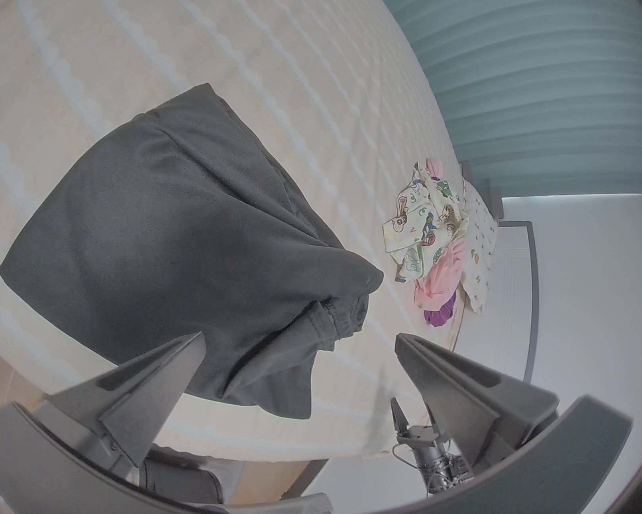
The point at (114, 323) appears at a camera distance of 98 mm.
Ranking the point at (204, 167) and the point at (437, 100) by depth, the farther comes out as the point at (437, 100).
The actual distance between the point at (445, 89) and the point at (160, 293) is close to 1673 mm.
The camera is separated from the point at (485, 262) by 968 mm.
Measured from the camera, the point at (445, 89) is 977 mm away.
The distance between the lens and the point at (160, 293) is 121 mm.
